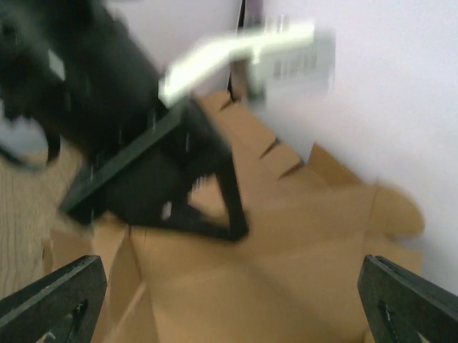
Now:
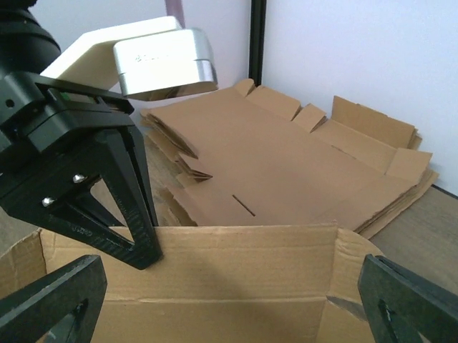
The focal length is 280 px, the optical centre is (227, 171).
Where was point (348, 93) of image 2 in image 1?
[331, 141]
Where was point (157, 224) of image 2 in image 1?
moved
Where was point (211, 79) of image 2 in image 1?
moved
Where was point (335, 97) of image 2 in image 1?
[314, 144]
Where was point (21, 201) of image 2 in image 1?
moved
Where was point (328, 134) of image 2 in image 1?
[298, 186]
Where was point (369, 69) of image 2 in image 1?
[361, 123]
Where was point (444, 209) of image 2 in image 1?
hidden
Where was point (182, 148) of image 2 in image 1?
hidden
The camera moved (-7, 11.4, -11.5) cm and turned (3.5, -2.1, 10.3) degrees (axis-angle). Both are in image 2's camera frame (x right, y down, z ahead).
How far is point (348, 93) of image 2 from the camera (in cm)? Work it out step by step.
Same point in image 1: (331, 141)
Lens distortion: small
Without the rotation = (331, 141) rotated by (-3.5, 2.1, -10.3) degrees = (336, 139)
Disparity in y = 139 - 93 = 46 px
Pixels from centre = 139 - 171 = -32 px
Depth = (focal length * move down - pixels from centre * move ahead) / disparity = (280 * 11.4 - (-32) * (-11.5)) / 46 = (3192 - 368) / 46 = 2824 / 46 = 61.4 cm
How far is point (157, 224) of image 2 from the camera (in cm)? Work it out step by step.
Same point in image 1: it moved, so can't triangulate
Estimated depth ≈ 16.7 cm
